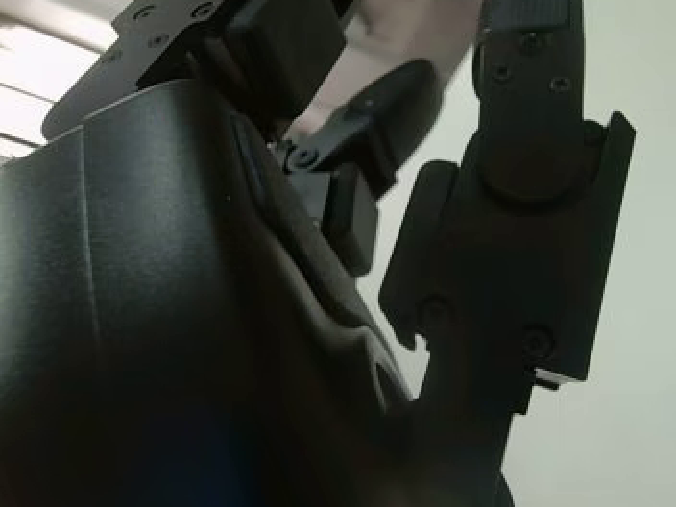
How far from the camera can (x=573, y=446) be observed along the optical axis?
266 mm

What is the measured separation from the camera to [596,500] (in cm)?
24.5

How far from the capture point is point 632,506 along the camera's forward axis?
22.6cm

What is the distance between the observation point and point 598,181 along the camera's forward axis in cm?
7.7

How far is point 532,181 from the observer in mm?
78

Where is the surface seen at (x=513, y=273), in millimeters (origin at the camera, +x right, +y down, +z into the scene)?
(24, 3, 76)

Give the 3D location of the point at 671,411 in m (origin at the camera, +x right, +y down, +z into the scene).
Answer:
(0.135, 0.065, 0.218)

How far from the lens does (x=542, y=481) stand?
0.923ft

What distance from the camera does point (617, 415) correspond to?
9.60 inches

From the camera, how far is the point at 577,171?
0.253 feet

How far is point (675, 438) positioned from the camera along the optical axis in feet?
0.701
